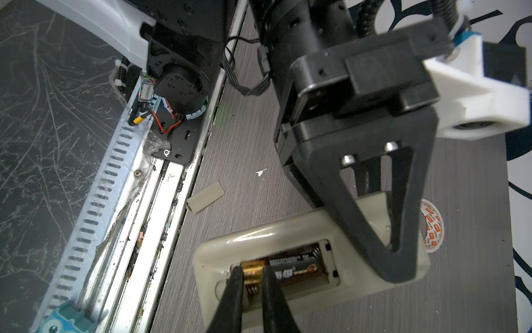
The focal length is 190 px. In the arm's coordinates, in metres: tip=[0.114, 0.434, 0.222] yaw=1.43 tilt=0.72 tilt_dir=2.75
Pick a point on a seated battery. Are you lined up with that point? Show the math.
Seated battery: pixel (296, 269)
Spot straight below the gripper: (248, 270)
Error right in the image ≈ 0.028 m
Error up in the image ≈ -0.001 m
Image right, in the arm's axes = (cos(yaw), sin(yaw)) = (cos(1.43), sin(1.43)) = (0.140, 0.990)
Image up, in the arm's axes = (-sin(yaw), cos(yaw)) = (-0.990, 0.140)
Move = error right * image right + error up * image up = 0.028 * (0.140, 0.990) + (-0.001) * (-0.990, 0.140) = (0.005, 0.028) m
Target = tip + move = (0.114, 0.434) + (0.005, 0.028) = (0.119, 0.462) m
Length of the move = sqrt(0.005^2 + 0.028^2) = 0.028 m
Lined up (within 0.02 m)? 0.028 >= 0.02, so no
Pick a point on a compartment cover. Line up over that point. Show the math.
Compartment cover: pixel (206, 196)
Spot straight below the gripper: (248, 270)
Error right in the image ≈ -0.029 m
Error up in the image ≈ 0.056 m
Image right, in the arm's axes = (cos(yaw), sin(yaw)) = (cos(1.43), sin(1.43)) = (0.140, 0.990)
Image up, in the arm's axes = (-sin(yaw), cos(yaw)) = (-0.990, 0.140)
Move = error right * image right + error up * image up = -0.029 * (0.140, 0.990) + 0.056 * (-0.990, 0.140) = (-0.060, -0.021) m
Target = tip + move = (0.114, 0.434) + (-0.060, -0.021) = (0.054, 0.413) m
Length of the move = sqrt((-0.060)^2 + (-0.021)^2) = 0.064 m
Lined up already (within 0.02 m)? 0.064 >= 0.02, so no
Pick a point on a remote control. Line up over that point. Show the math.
Remote control: pixel (273, 233)
Spot straight below the gripper: (248, 270)
Error right in the image ≈ 0.014 m
Error up in the image ≈ 0.018 m
Image right, in the arm's axes = (cos(yaw), sin(yaw)) = (cos(1.43), sin(1.43)) = (0.140, 0.990)
Image up, in the arm's axes = (-sin(yaw), cos(yaw)) = (-0.990, 0.140)
Move = error right * image right + error up * image up = 0.014 * (0.140, 0.990) + 0.018 * (-0.990, 0.140) = (-0.016, 0.016) m
Target = tip + move = (0.114, 0.434) + (-0.016, 0.016) = (0.098, 0.450) m
Length of the move = sqrt((-0.016)^2 + 0.016^2) = 0.023 m
Lined up already (within 0.02 m)? 0.023 >= 0.02, so no
